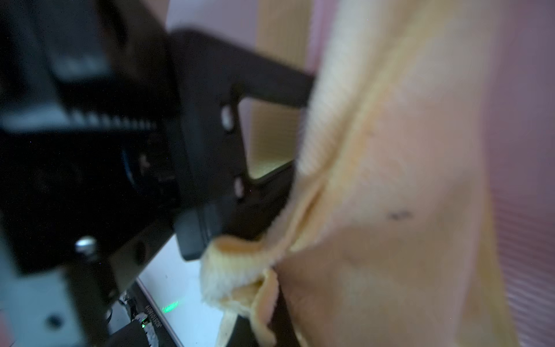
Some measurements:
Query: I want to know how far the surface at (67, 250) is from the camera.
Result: 1.9 in.
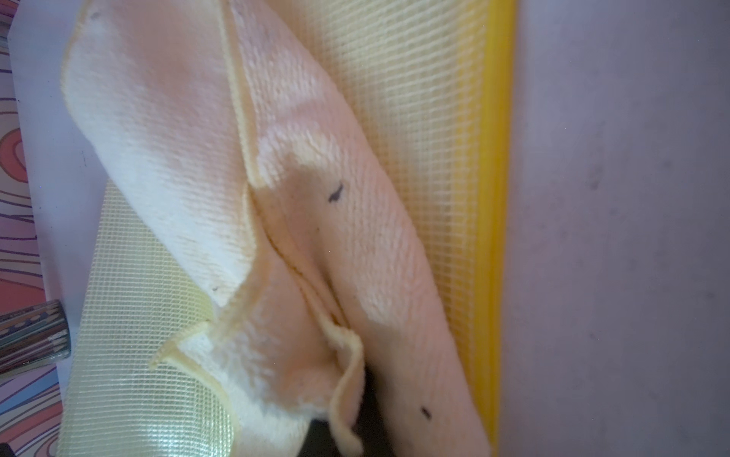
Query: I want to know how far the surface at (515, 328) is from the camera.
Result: 3.0 in.
